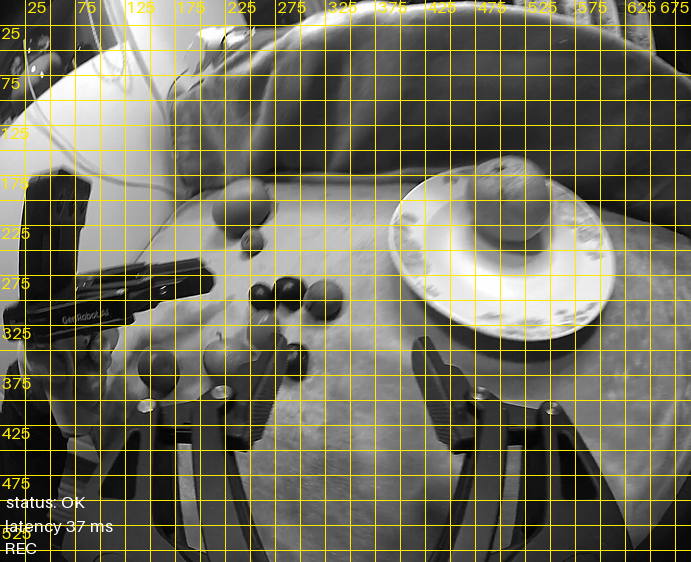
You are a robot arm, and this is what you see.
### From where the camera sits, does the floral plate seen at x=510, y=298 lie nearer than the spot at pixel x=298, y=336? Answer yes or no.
yes

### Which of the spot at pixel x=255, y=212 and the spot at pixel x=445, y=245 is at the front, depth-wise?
the spot at pixel x=445, y=245

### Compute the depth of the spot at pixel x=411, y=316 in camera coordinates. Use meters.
0.176 m

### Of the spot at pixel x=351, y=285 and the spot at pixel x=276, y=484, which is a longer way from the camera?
the spot at pixel x=351, y=285

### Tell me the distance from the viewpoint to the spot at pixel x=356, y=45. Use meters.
0.185 m

